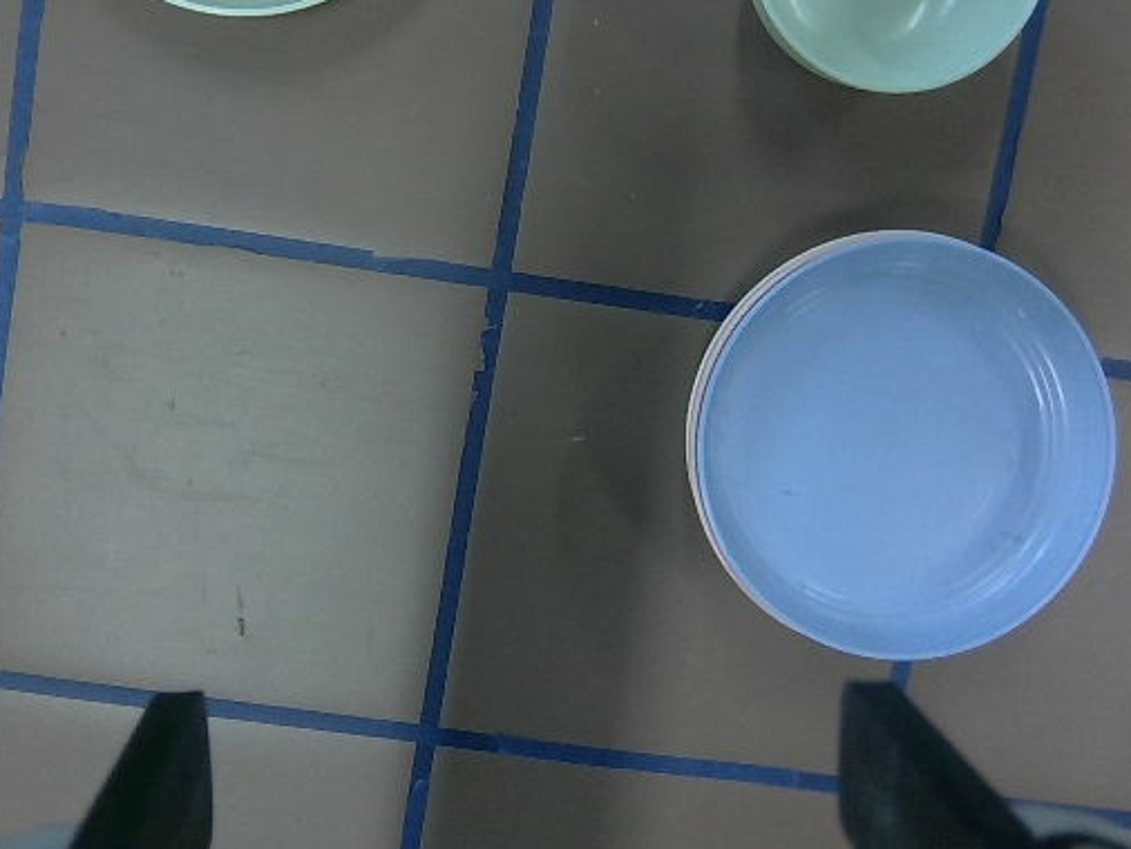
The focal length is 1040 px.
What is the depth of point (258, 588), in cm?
53.1
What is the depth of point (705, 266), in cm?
52.3
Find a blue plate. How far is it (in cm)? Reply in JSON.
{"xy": [906, 425], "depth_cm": 52.8}
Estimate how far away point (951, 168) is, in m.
0.522
